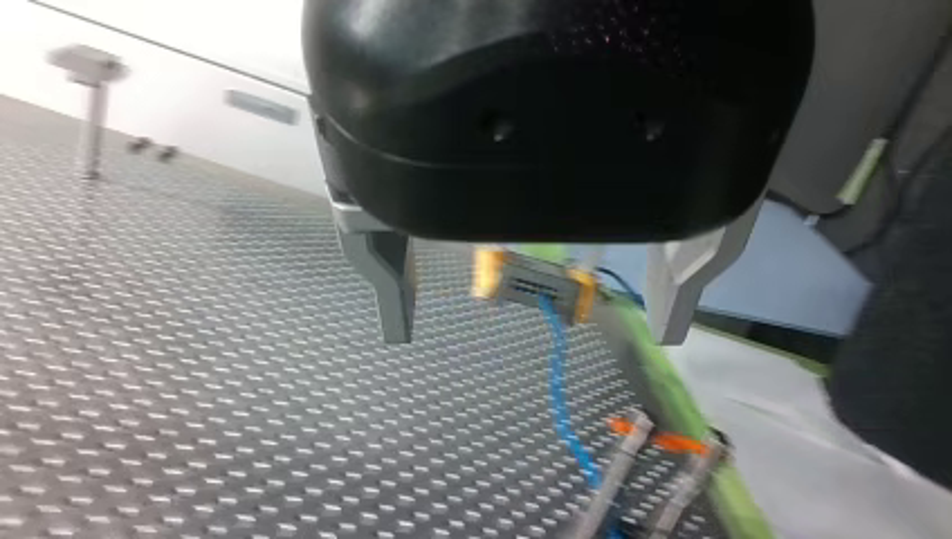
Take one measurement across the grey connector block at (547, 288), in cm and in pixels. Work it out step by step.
Actual span ≈ 4.4 cm
Endpoints: (501, 272), (577, 299)
Apparent span = √((577 − 501)² + (299 − 272)²) = 81 px
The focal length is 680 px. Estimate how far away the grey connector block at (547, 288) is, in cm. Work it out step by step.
Distance from the camera = focal length × actual span ÷ apparent span = 680 × 4.4 ÷ 81 = 36.9 cm
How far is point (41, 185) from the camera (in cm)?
57.2
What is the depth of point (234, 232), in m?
0.63
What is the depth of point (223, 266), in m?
0.56
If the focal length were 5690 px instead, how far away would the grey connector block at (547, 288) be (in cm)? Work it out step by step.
Distance from the camera = focal length × actual span ÷ apparent span = 5690 × 4.4 ÷ 81 = 309.1 cm
